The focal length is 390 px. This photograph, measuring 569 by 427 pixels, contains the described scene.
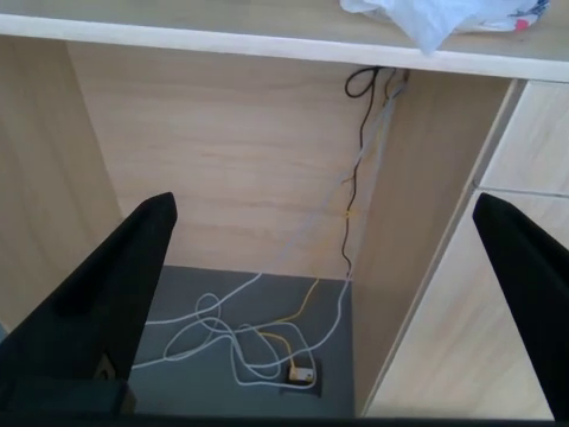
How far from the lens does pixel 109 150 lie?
1086mm

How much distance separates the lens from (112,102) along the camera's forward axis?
99.4 centimetres

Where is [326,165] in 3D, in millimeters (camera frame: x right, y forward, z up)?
(115, 1052, 127)

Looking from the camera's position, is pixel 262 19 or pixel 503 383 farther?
pixel 503 383

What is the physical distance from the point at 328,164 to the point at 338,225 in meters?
0.212

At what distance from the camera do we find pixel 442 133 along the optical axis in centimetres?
56.9

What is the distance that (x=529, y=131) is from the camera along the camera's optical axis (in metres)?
0.410

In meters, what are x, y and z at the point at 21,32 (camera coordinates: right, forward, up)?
(-0.249, 0.392, 0.172)

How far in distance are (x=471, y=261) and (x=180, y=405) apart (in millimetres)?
886

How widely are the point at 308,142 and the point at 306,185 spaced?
0.134 m

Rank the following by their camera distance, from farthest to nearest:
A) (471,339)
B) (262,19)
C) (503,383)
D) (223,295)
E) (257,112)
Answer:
(223,295) > (257,112) > (503,383) > (471,339) > (262,19)

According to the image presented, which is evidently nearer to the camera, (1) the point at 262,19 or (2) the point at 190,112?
(1) the point at 262,19

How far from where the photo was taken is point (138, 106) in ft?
3.262

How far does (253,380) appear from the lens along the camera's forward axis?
3.672 ft

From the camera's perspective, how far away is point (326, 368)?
1139 millimetres

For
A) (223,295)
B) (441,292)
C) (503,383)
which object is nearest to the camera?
(441,292)

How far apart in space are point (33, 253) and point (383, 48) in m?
0.844

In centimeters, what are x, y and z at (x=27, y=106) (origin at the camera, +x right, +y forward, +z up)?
(-51.1, 82.0, 21.4)

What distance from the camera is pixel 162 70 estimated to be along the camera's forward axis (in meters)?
0.930

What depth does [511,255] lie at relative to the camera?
11.0 cm

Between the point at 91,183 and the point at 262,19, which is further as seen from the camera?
the point at 91,183

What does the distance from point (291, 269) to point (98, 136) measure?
0.695 m

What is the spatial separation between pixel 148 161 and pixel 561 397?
1.115m
